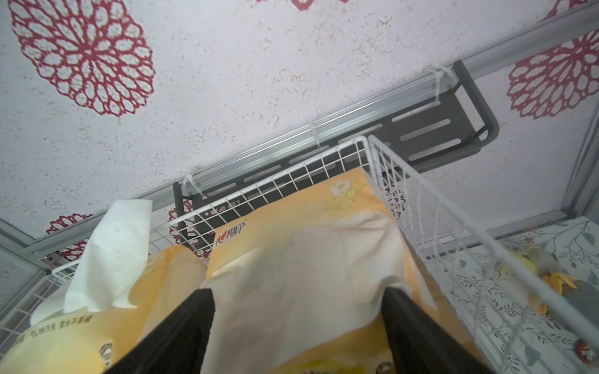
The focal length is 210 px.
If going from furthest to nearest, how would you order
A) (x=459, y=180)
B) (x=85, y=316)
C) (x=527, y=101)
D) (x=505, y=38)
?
(x=459, y=180) → (x=527, y=101) → (x=505, y=38) → (x=85, y=316)

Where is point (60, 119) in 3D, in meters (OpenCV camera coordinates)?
(-0.384, -0.097, 0.339)

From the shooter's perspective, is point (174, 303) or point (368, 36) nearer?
point (174, 303)

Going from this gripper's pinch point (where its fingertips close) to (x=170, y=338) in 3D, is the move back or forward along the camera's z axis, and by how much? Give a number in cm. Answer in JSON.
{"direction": "back", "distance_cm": 2.7}

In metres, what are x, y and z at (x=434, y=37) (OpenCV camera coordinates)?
(0.205, -0.204, 0.312)

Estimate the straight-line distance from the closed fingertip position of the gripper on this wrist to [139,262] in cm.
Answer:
12.5

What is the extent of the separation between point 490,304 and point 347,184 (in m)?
0.51

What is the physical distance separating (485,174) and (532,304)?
0.815ft

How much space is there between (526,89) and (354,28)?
334 mm

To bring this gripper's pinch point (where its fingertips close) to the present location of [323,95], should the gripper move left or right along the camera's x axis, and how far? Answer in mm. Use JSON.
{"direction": "right", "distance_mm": 43}

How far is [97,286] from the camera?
0.452 ft

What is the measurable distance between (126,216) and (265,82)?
257mm

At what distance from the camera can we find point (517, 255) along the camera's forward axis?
0.42 metres

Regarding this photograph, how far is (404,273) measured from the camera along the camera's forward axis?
0.10 metres

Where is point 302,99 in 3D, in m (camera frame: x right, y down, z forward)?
(0.009, -0.130, 0.348)

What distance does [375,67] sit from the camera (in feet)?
1.08

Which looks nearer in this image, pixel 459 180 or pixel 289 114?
pixel 289 114

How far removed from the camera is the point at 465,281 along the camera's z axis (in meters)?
0.47

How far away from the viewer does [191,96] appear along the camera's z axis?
0.33 meters

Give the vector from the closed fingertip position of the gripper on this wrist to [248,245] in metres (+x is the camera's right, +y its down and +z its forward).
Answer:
(-0.034, -0.011, 0.049)

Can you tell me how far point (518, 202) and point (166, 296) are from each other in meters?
0.74

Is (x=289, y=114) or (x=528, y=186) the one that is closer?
(x=289, y=114)

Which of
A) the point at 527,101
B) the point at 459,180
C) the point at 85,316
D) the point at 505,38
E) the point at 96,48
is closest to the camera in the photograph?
the point at 85,316

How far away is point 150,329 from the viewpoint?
13.3 cm

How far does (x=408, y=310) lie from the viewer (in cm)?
7.8

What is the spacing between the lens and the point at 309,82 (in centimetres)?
33.4

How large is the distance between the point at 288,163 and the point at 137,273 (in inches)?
10.20
